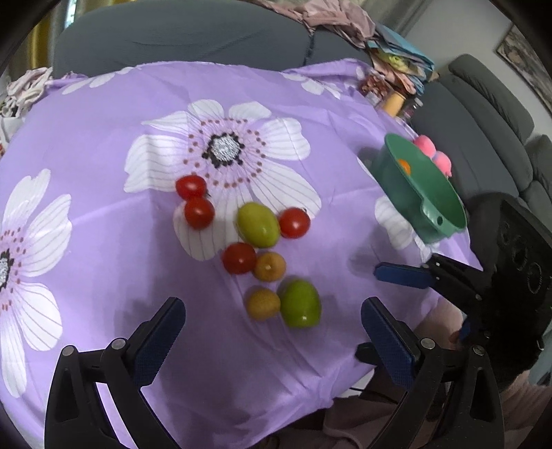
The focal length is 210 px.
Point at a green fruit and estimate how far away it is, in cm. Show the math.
Pixel: (259, 225)
Edges: (242, 205), (273, 246)
Span in pixels = √((273 - 242)² + (246 - 205)²) = 51 px
Actual span ≈ 4.5 cm
Depth = focal length · actual span / span in pixels = 210 · 4.5 / 51 = 18.5 cm
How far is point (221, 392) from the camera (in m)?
0.109
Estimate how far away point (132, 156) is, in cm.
16.8
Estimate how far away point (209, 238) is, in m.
0.185
